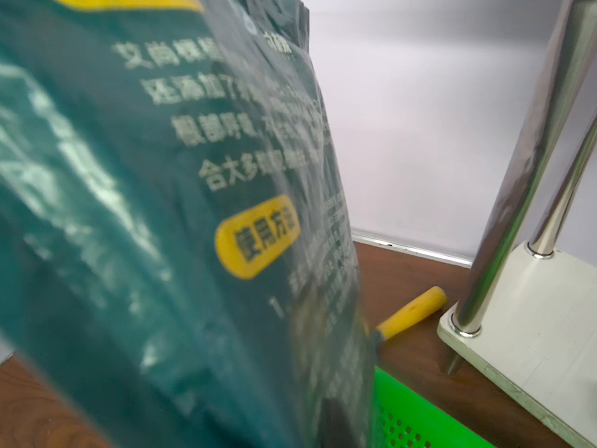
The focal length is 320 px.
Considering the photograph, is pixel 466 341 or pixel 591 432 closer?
pixel 591 432

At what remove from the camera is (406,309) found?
1.266 ft

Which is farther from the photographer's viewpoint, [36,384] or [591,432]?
[36,384]

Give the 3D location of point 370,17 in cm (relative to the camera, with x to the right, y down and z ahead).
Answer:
(8.0, -21.6, 37.0)

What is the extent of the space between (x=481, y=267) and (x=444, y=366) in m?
0.145

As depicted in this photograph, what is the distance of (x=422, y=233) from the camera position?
18.30 inches

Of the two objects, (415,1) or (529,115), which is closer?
(529,115)

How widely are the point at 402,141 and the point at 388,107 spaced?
1.69 inches

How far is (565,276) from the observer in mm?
364

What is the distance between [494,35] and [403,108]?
0.348 ft

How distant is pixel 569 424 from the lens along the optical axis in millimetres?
249

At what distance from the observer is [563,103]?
0.611ft

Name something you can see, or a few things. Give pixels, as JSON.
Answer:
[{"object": "bag", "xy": [74, 197]}]

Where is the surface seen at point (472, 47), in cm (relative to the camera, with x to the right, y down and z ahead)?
(17.8, -16.9, 33.9)

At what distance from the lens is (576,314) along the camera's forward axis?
1.070 ft

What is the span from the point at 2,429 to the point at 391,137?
1.804 ft

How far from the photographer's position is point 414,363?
350mm

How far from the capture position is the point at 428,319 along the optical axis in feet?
1.285
